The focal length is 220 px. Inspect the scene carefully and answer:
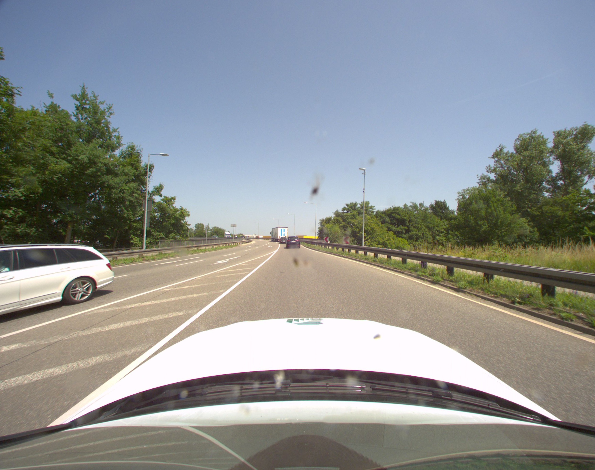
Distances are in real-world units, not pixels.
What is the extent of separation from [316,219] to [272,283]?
135 ft

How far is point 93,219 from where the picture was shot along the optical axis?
17491mm

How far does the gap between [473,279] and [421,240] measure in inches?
1425

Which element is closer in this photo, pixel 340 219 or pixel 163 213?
pixel 163 213

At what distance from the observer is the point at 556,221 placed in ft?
122

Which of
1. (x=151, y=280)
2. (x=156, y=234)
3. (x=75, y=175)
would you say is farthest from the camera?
(x=156, y=234)

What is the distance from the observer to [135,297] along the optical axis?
5.79 m

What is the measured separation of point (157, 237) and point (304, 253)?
1476 cm

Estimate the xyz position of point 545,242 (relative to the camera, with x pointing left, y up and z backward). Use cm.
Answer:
(-3935, -141, -3599)

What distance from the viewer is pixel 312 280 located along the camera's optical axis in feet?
24.7

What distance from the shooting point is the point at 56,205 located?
14.8 meters

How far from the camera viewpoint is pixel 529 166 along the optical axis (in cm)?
4613

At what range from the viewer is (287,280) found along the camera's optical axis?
7.65 meters

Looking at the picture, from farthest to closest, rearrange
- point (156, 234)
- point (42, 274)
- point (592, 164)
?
point (592, 164) → point (156, 234) → point (42, 274)

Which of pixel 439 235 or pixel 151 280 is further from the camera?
pixel 439 235

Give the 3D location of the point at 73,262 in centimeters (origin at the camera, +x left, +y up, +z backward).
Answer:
(550, -69, -536)

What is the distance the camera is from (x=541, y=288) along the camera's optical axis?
17.8ft

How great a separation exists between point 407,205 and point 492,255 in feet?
167

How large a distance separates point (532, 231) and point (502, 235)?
26.3 ft

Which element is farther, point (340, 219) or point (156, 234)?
point (340, 219)

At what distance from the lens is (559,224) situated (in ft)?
118

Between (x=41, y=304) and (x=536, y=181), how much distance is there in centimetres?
6198

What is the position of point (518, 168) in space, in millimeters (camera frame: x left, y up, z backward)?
(-44568, 13183, -45759)
